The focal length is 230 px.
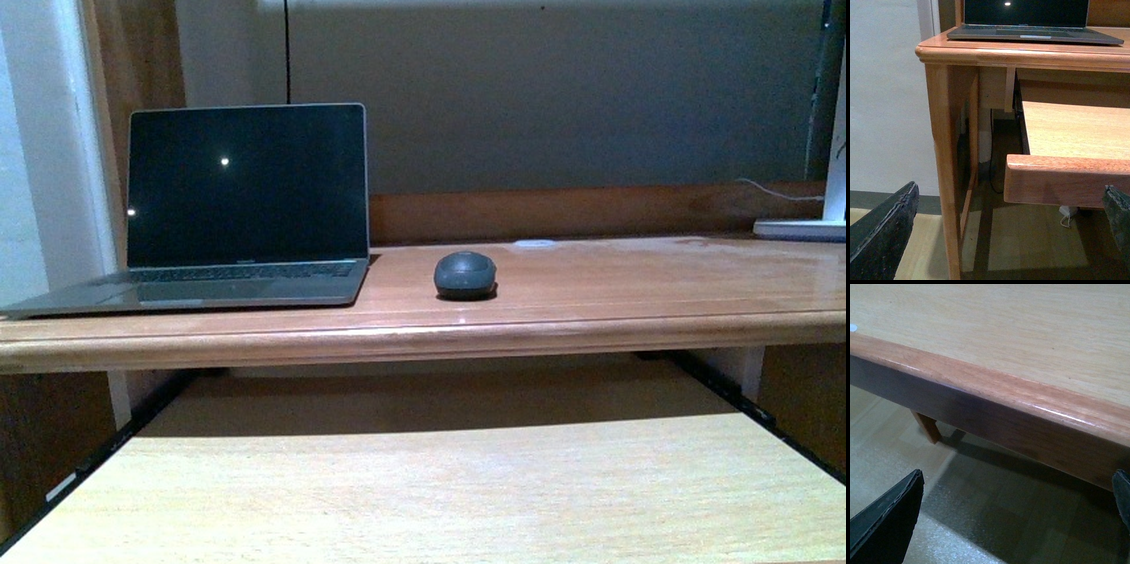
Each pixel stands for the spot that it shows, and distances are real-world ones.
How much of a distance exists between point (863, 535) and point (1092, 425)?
89mm

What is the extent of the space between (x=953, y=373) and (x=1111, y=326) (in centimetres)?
12.8

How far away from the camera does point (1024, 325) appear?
7.43 inches

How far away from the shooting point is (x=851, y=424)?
110.7 cm

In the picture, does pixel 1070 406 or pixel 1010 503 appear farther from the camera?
pixel 1010 503

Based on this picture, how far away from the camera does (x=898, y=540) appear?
8.1 cm

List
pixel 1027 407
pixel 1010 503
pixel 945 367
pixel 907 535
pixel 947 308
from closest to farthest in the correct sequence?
1. pixel 907 535
2. pixel 1027 407
3. pixel 945 367
4. pixel 947 308
5. pixel 1010 503

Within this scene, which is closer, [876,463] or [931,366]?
[931,366]

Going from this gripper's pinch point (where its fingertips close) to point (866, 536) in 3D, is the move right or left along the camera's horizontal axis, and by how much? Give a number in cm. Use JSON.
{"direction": "left", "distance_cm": 4.5}

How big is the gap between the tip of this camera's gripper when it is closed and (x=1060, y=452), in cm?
3.3

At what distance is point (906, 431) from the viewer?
1043mm

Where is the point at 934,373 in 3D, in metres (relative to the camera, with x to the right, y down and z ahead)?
(-0.031, -0.029, 0.131)

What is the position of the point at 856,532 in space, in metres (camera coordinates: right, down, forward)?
(-0.037, 0.030, 0.065)

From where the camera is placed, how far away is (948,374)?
0.128 meters

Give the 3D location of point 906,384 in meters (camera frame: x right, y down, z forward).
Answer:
(-0.054, -0.025, 0.151)

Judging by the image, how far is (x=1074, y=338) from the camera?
0.169m

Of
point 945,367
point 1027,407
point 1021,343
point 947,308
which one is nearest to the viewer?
point 1027,407

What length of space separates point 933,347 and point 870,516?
0.146 metres

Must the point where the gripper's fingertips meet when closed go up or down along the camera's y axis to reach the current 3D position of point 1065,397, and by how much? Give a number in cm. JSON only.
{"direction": "up", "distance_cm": 3.6}

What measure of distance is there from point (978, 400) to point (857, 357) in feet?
0.317

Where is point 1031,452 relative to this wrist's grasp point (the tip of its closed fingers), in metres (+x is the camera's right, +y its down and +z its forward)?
(0.013, -0.007, 0.034)

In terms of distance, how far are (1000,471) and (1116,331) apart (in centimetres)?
75.6

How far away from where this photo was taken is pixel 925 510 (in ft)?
2.715

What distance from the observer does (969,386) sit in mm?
121

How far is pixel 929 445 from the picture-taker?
0.985m

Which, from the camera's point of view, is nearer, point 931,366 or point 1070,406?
point 1070,406

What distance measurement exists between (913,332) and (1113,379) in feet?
0.543
